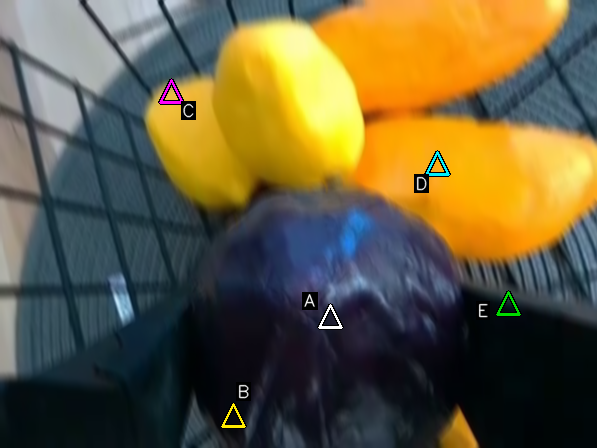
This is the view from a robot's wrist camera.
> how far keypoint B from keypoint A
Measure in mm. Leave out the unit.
27
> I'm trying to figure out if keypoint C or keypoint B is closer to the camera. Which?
keypoint B
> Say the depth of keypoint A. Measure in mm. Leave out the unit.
72
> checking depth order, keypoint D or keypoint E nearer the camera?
keypoint E
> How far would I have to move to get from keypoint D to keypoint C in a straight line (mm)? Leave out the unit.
116
